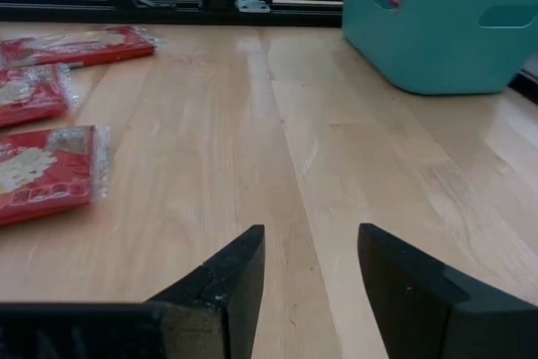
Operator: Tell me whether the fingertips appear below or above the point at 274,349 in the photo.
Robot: Above.
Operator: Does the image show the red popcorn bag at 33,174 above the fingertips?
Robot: Yes.
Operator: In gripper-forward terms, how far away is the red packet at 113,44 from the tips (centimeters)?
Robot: About 33.8cm.
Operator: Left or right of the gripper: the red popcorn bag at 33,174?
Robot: Left.
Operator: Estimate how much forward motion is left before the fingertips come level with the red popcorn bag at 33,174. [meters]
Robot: About 0.100m.
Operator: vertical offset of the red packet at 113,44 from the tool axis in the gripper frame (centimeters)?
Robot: 7.5cm up.
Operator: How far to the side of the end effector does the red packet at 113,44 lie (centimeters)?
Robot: 22.0cm to the left.
